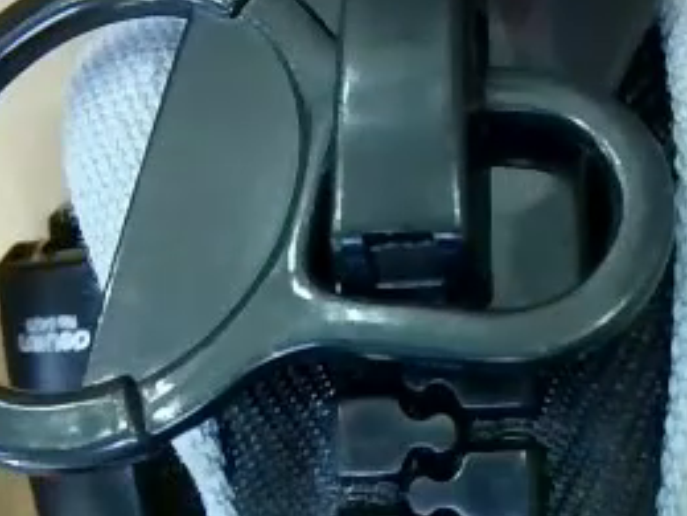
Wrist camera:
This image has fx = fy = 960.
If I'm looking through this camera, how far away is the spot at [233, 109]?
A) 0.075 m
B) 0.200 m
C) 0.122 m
A
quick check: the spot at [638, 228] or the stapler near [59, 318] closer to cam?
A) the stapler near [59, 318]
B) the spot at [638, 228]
B
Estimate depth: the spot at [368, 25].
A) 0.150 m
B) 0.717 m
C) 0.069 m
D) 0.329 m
C
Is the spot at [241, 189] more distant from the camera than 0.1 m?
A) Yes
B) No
B
